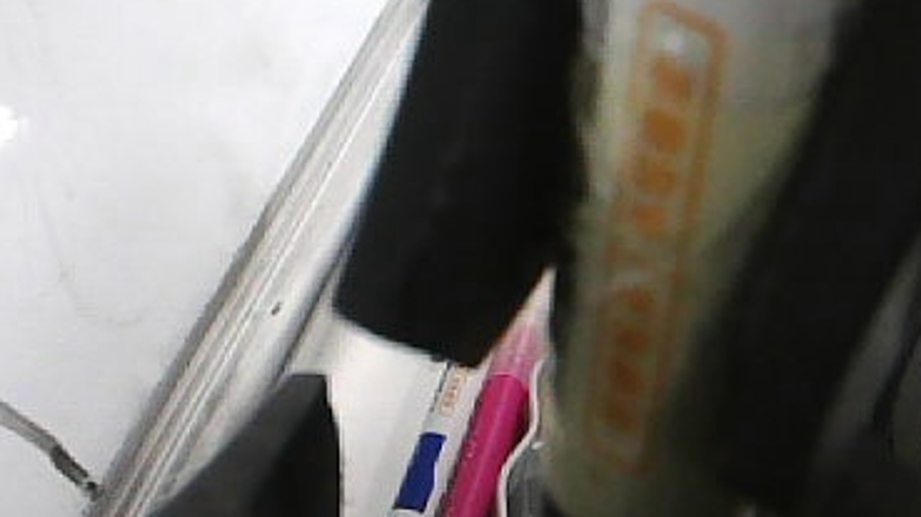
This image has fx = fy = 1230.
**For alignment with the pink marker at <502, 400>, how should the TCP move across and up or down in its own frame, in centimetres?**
1.6 centimetres left, then 17.6 centimetres down.

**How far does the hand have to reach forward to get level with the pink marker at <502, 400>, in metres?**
0.275 metres.

